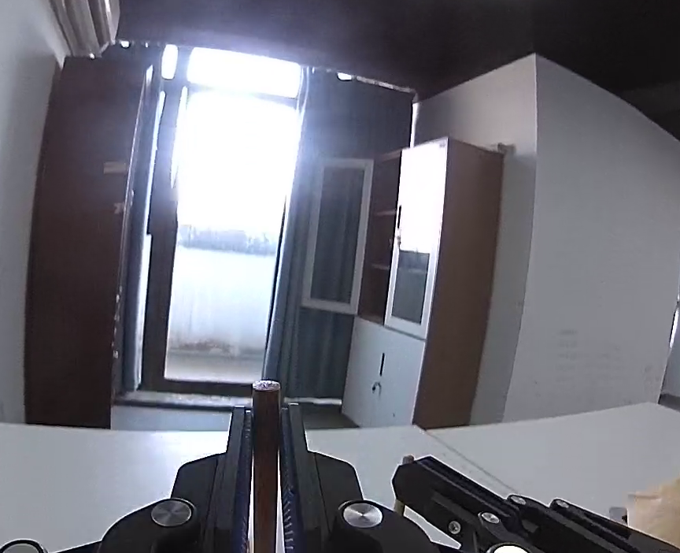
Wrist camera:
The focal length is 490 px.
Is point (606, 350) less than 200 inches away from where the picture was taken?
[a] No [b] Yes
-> [b]
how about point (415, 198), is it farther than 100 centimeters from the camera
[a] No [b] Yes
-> [b]
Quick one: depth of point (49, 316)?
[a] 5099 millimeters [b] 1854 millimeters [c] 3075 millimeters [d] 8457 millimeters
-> [b]
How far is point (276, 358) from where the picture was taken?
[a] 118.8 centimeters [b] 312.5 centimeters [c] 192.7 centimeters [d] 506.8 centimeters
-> [b]
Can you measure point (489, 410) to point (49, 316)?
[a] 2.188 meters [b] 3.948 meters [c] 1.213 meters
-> [a]
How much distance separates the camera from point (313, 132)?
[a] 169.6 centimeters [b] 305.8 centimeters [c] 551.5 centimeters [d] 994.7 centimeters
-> [b]
